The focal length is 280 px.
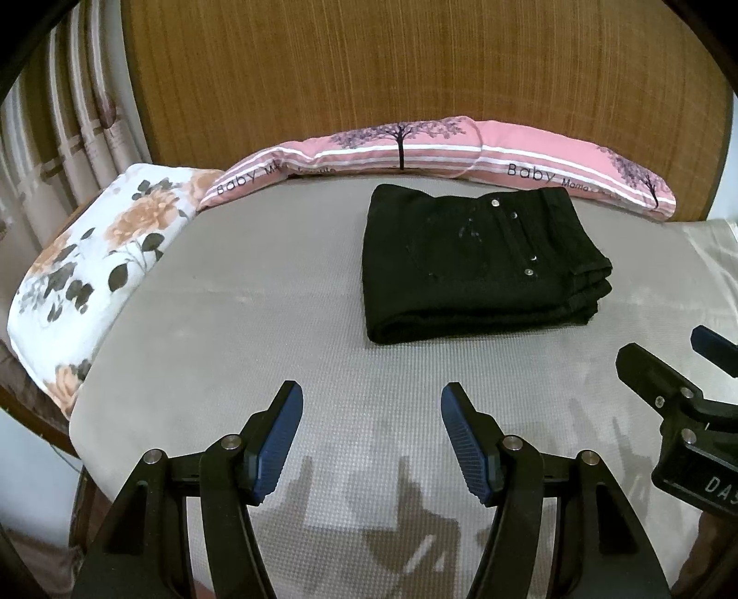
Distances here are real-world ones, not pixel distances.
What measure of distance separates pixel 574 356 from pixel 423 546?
0.217 m

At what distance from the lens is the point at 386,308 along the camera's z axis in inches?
9.42

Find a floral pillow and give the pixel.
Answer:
(92, 257)

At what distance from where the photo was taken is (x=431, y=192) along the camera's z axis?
0.439 meters

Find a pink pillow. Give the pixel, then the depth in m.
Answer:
[442,147], 0.419 m

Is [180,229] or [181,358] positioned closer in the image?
[181,358]

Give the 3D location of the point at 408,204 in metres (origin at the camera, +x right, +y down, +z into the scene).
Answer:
(0.048, -0.135, 0.339)

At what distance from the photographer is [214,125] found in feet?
1.934

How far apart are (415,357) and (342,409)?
0.079 metres

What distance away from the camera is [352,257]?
1.129 feet

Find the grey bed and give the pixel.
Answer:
[258,322]

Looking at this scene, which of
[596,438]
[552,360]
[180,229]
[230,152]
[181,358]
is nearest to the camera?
[596,438]

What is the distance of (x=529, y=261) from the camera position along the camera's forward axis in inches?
10.53

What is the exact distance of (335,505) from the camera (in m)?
0.170

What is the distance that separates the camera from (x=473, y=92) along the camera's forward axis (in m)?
0.457

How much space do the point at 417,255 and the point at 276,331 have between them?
0.170 m

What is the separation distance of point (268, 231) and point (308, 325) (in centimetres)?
20.9

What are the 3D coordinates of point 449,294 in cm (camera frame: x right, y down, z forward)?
(6.9, -1.5, 24.0)

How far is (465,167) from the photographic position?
43.2cm
